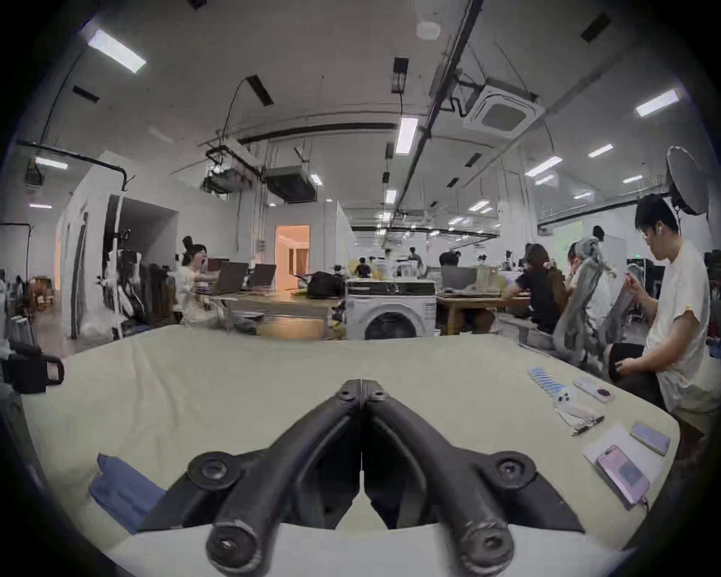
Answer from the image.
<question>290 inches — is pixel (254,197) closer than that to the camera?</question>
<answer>yes</answer>
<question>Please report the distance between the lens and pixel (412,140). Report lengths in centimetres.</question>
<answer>327.0 centimetres</answer>
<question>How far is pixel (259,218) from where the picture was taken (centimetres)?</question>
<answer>561.5 centimetres</answer>
